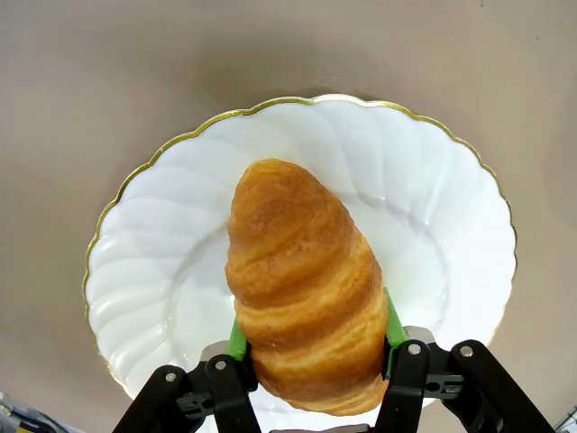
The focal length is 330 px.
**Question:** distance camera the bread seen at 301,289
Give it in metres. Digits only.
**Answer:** 0.10

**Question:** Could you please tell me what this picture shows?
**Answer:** A black gripper with green-tipped fingers is around a golden-brown croissant over a white plate with a gold rim.

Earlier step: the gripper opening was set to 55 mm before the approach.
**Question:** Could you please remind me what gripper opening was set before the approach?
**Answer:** The gripper opening was set to 55 mm.

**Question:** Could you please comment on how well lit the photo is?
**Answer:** The photo is brightly lit, and the main subject is easy to see.

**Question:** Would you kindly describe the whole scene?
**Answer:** A white, scalloped plate with a gold rim sits on a plain beige-brown surface. A golden-brown croissant is between the two black fingers of a gripper, which reach in from the bottom of the view. Small parts of other items are just visible in the bottom corners.

